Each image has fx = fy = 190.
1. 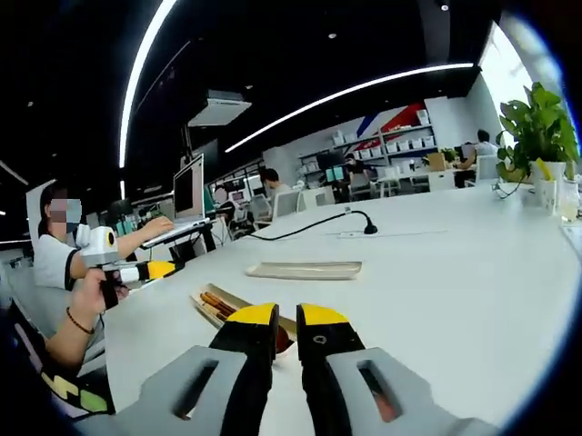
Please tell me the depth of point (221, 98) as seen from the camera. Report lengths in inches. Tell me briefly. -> About 97.5 inches.
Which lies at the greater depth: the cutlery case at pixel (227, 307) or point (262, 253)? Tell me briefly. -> That would be point (262, 253).
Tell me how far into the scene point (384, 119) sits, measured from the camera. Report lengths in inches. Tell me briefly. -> Maybe 163.9 inches.
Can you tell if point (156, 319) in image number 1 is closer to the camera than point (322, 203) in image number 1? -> Yes
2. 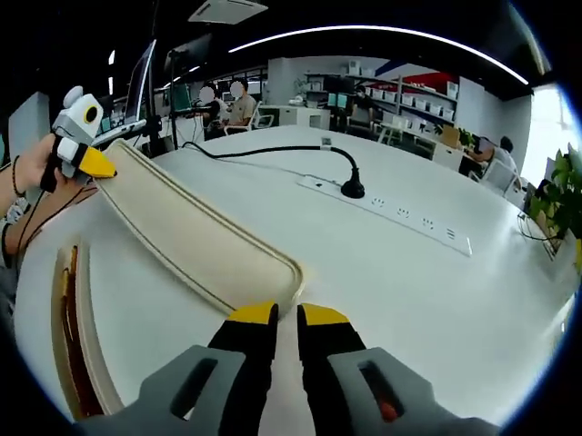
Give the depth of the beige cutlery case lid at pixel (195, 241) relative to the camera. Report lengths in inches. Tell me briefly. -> I'd estimate 5.5 inches.
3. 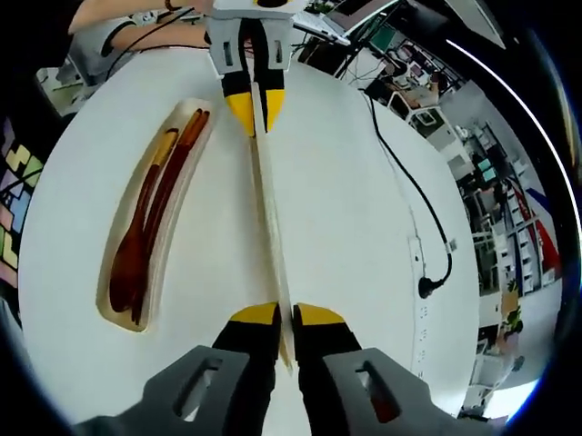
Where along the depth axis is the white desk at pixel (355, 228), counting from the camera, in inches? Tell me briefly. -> Estimated at 9.0 inches.
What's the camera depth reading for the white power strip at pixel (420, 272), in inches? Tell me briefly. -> 10.2 inches or so.
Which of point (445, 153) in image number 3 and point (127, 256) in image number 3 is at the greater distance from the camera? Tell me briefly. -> Looks like point (445, 153) in image number 3.
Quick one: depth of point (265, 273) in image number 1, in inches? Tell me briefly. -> Roughly 14.9 inches.
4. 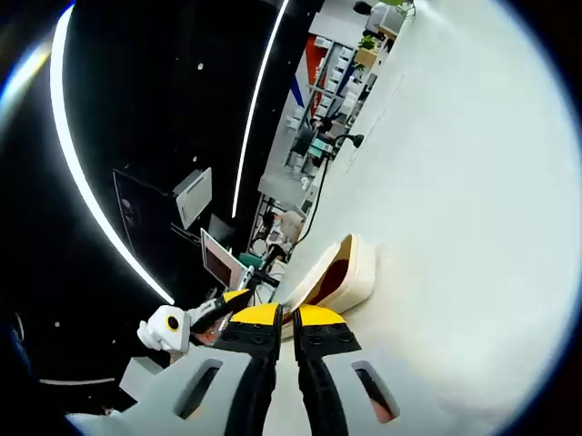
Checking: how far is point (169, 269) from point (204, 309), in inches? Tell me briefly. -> I'd say 163.4 inches.
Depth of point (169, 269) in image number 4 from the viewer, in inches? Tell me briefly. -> 137.7 inches.
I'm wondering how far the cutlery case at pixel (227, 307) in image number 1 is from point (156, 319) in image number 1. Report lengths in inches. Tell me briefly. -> Just about 5.9 inches.
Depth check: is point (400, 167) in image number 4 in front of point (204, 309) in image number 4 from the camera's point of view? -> Yes
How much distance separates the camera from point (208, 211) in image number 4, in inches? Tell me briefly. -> The depth is 165.4 inches.
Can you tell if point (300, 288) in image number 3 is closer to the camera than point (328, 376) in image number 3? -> No
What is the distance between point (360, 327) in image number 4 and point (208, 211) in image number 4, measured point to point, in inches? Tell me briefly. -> Straight line: 178.1 inches.
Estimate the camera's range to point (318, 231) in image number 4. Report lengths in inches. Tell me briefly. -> Close to 17.6 inches.
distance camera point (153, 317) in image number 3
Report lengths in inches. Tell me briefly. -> It's roughly 4.4 inches from the lens.
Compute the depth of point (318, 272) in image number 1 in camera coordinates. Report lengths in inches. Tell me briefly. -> 13.1 inches.
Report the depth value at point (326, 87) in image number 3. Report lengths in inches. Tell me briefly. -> It's roughly 14.3 inches from the lens.
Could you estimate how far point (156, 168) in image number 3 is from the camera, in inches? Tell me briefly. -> Point (156, 168) in image number 3 sits about 5.6 inches away.
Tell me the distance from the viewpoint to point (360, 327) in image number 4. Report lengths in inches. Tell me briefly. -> It's 4.0 inches away.
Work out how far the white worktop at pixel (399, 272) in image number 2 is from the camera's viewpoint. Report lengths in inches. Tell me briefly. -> Somewhere near 6.1 inches.
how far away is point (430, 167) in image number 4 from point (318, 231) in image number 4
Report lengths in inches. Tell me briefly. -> Roughly 13.8 inches.
